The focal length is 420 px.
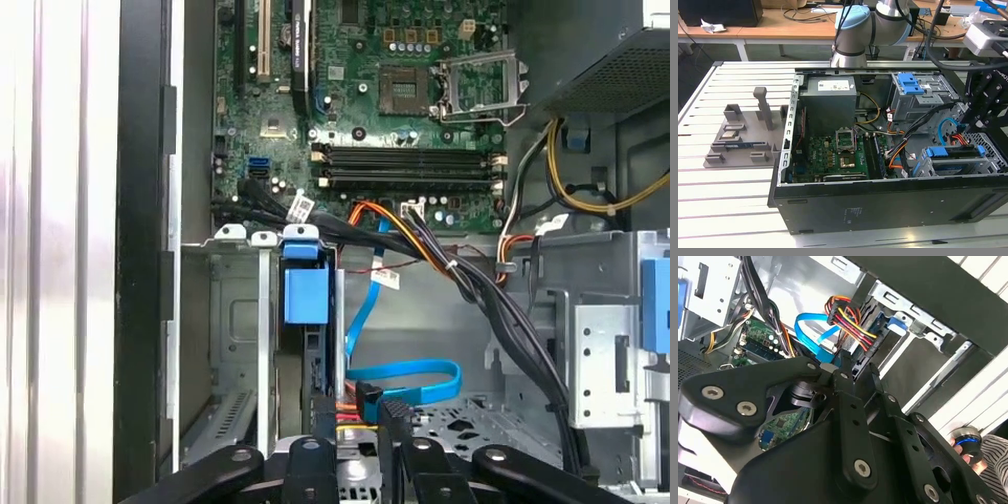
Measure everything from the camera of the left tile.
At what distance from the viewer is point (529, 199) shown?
36.1cm

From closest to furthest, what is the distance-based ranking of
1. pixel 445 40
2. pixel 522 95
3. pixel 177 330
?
pixel 177 330 → pixel 522 95 → pixel 445 40

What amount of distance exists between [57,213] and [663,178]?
0.47 meters

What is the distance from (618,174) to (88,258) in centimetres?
46.8

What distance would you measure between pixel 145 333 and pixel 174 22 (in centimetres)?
14.3

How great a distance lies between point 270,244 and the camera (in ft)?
0.66

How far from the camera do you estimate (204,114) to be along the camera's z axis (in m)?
0.31

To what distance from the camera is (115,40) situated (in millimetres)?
358

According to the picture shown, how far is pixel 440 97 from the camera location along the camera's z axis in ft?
1.15

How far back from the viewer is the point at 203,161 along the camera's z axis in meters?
0.31

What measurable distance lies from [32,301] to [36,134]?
14.3 centimetres

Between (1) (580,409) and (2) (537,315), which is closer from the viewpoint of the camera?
(1) (580,409)

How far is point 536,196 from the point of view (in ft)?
1.19

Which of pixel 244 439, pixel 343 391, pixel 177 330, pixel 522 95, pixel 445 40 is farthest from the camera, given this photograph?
pixel 445 40

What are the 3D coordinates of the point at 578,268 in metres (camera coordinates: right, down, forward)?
(0.151, 0.006, 0.253)

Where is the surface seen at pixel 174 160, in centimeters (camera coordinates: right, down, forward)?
(-7.3, -4.5, 19.0)

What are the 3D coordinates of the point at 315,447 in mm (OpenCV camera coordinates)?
(-5, 50, 111)

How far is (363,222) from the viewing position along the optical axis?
0.32m

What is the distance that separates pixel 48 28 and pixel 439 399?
0.43 m

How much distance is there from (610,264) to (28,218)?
1.416 ft

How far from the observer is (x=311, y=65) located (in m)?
0.28

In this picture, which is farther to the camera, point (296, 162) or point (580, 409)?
point (296, 162)

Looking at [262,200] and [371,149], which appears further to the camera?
[371,149]
